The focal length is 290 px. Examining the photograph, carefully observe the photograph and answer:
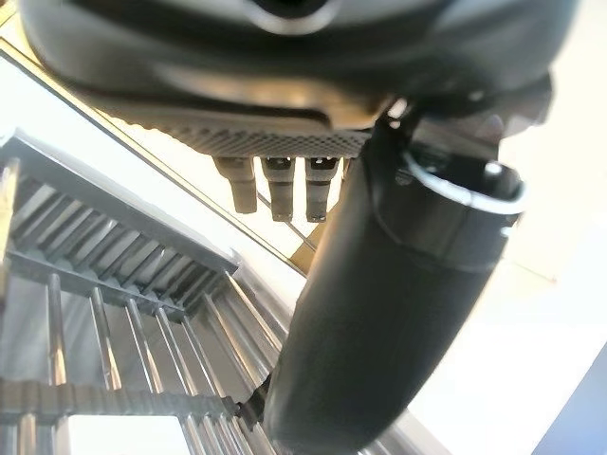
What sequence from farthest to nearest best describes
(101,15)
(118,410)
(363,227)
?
(118,410)
(363,227)
(101,15)

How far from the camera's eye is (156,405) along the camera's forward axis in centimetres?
19.7

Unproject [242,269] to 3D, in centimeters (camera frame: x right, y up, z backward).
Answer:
(-9.1, -3.7, -34.9)

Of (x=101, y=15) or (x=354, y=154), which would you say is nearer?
(x=101, y=15)

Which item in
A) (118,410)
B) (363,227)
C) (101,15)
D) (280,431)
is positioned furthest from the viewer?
(118,410)

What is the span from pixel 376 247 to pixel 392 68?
0.105ft

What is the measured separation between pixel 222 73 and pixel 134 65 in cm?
1.3

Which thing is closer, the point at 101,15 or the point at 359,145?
the point at 101,15

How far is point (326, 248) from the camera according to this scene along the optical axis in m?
0.07

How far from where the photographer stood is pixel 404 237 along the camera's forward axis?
0.187 feet

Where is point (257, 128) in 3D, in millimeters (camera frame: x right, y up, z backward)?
(-12, 23, -61)

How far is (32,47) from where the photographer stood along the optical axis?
45 millimetres

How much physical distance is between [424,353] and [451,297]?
0.053ft

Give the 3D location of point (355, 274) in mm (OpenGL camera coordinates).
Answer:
(8, -8, -63)

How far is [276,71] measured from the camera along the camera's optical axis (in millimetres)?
46

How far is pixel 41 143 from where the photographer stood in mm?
198

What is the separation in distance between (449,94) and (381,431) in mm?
86

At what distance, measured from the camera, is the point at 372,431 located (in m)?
0.08

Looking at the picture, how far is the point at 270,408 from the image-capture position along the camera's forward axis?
9.5cm

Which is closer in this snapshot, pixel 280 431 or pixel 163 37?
pixel 163 37

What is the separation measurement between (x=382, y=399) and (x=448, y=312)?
31 mm

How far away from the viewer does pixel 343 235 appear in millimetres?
62
